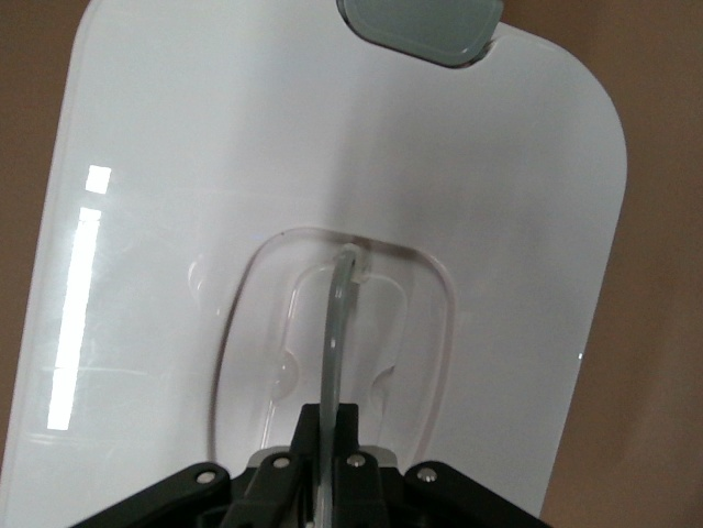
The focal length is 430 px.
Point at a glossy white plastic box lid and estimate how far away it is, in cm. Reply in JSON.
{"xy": [225, 125], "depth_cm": 16.7}
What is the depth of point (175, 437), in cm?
17.8
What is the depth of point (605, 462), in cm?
38.4
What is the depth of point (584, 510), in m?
0.386
